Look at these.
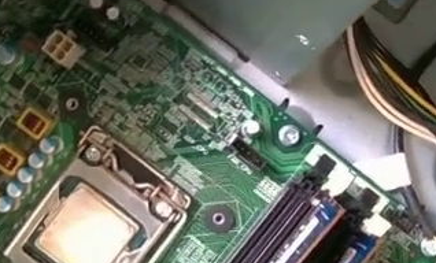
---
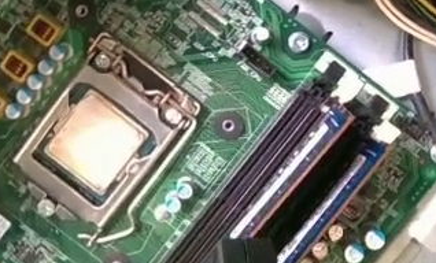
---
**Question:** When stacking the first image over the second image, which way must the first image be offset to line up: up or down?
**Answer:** up

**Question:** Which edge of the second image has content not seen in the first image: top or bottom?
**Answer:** bottom

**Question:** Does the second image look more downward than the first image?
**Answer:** yes

